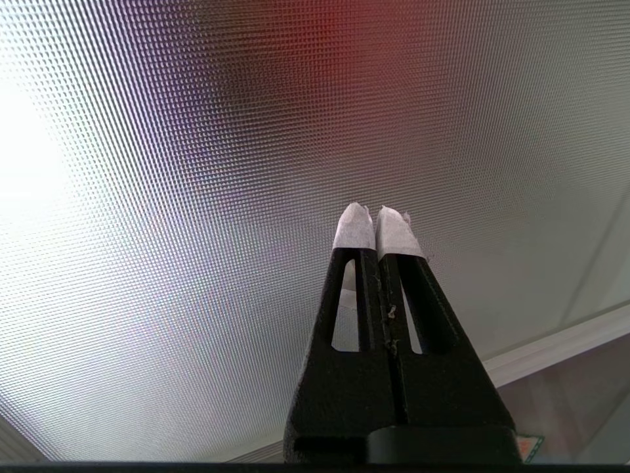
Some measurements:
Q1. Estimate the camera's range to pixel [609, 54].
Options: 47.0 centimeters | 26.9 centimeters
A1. 26.9 centimeters

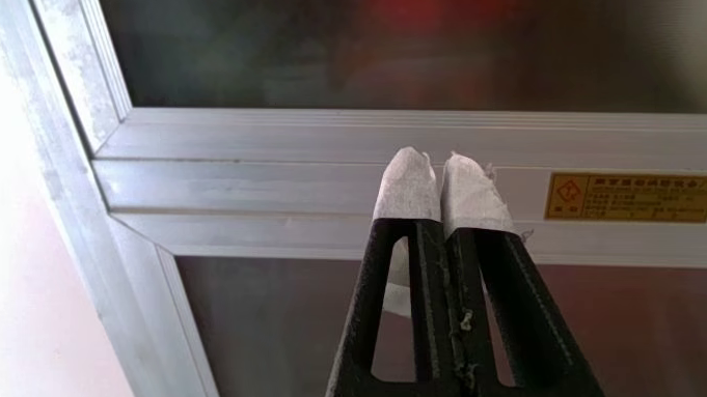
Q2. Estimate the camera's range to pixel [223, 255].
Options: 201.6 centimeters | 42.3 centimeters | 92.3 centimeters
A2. 42.3 centimeters

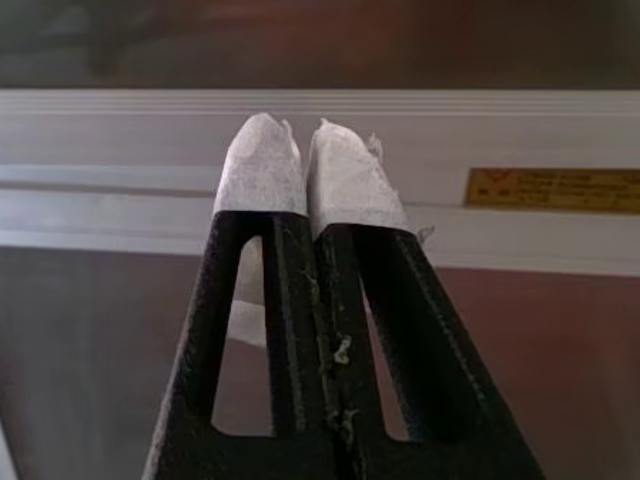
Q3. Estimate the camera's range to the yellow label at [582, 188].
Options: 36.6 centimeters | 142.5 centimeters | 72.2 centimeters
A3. 36.6 centimeters

